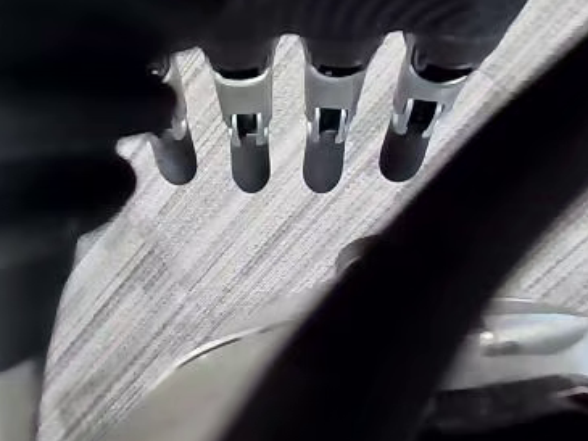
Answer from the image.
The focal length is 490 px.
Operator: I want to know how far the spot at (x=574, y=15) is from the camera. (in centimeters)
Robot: 66.1 centimeters.
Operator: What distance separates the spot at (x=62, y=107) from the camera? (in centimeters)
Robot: 4.4 centimeters.
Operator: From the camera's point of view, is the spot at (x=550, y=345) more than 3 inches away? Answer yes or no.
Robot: Yes.
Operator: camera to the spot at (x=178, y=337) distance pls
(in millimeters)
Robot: 735 millimeters.
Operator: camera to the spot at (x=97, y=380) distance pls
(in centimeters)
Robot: 76.1 centimeters.
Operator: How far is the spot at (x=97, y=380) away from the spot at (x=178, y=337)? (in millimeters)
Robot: 170 millimeters.
